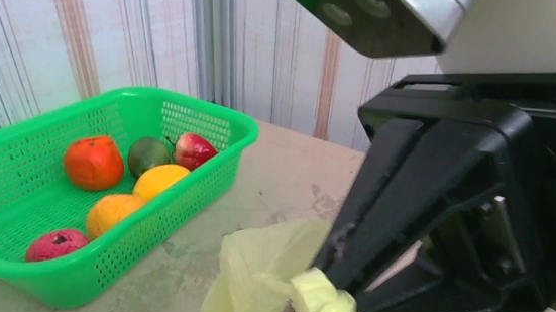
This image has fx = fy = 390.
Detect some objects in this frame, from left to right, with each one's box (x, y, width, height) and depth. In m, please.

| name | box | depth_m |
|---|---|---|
| pink round fruit | [25, 229, 65, 33] | 0.387 |
| orange tomato | [64, 136, 60, 55] | 0.525 |
| yellow orange fruit | [87, 194, 59, 45] | 0.430 |
| green avocado | [127, 137, 45, 42] | 0.553 |
| yellow orange fruit | [133, 164, 57, 37] | 0.496 |
| red apple | [174, 132, 44, 39] | 0.585 |

